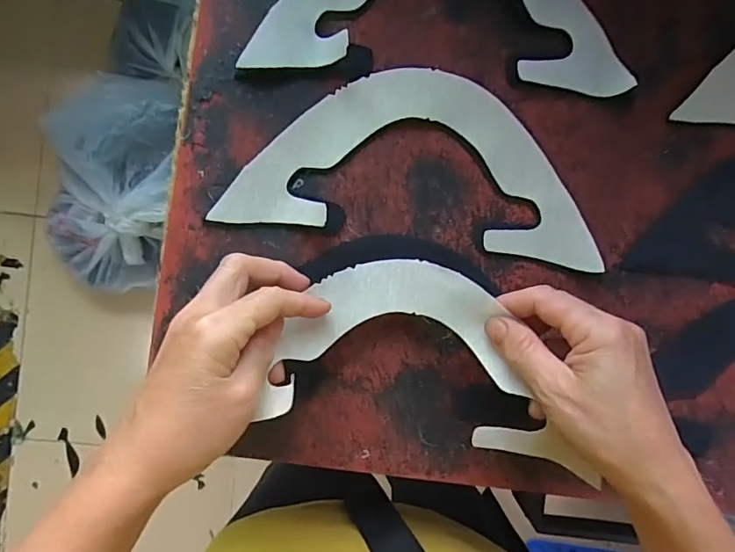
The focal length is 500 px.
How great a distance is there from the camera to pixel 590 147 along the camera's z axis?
1.163 feet

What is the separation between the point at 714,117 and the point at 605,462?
0.254 metres

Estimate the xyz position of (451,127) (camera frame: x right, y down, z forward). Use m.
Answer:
(0.057, -0.100, 0.340)

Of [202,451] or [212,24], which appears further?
[212,24]

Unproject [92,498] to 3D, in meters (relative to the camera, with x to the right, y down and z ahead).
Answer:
(-0.129, 0.104, 0.234)

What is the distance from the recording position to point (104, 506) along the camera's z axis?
23.2cm

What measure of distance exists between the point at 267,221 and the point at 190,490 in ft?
3.225

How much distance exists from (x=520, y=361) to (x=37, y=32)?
1.271m

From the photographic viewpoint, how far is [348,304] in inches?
12.84

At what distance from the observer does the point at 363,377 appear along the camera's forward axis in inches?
13.62

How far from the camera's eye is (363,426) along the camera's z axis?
34.7 cm

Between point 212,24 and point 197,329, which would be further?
point 212,24

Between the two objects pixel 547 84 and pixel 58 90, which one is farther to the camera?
pixel 58 90

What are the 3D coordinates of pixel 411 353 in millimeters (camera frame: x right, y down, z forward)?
(30, 54, 348)

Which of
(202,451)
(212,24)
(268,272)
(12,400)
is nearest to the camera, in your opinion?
(202,451)

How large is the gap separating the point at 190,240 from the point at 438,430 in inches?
8.43

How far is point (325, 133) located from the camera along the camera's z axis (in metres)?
0.337

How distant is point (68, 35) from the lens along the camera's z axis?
1.096m

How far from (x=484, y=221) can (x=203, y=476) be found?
1.027 m

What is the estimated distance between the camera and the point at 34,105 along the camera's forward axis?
111.6 cm

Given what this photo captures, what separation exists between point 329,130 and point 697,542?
305 mm

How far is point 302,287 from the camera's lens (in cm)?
31.3

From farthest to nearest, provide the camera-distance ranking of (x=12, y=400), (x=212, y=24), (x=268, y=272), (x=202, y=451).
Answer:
(x=12, y=400) → (x=212, y=24) → (x=268, y=272) → (x=202, y=451)
